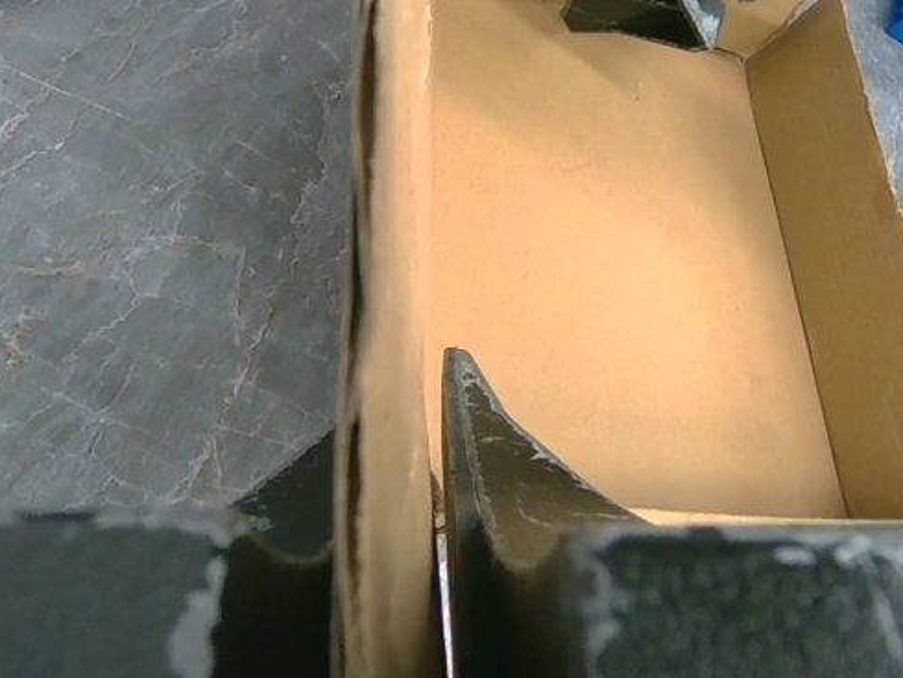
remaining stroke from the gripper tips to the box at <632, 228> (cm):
15
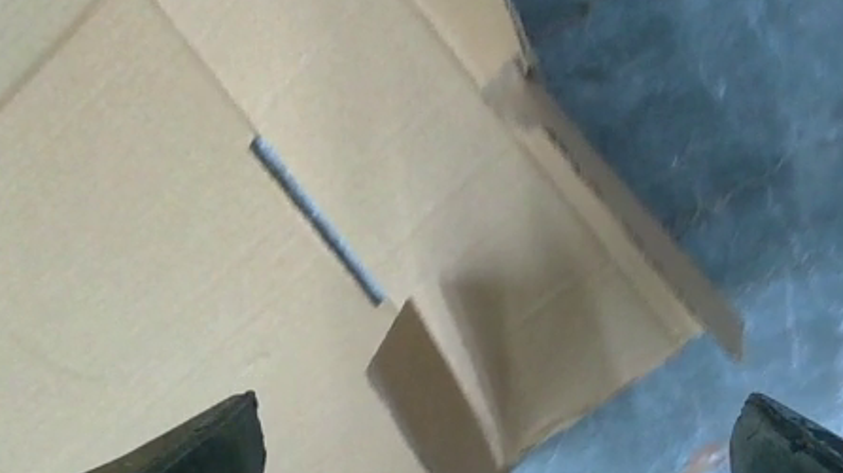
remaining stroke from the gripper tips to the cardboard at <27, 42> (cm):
14
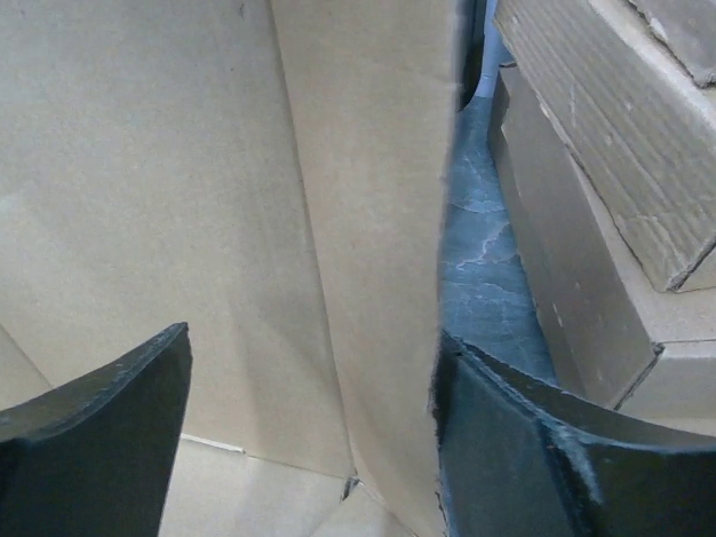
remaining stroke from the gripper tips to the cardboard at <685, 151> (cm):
3
